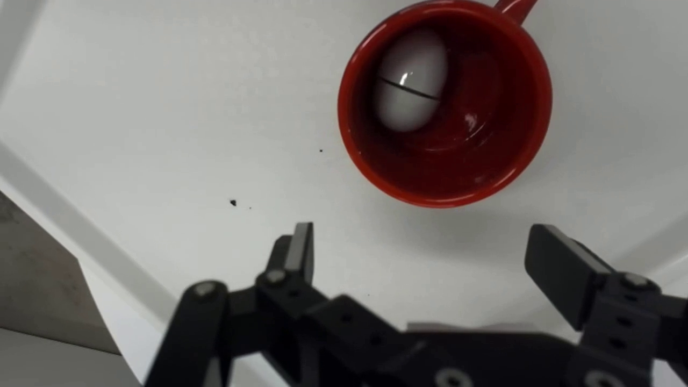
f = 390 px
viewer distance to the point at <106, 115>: 31.3 centimetres.
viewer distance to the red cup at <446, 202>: 19.3 centimetres.
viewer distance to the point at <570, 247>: 13.6 centimetres.
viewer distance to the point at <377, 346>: 8.5 centimetres.
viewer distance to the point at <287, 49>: 26.3 centimetres.
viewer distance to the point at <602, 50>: 21.8 centimetres.
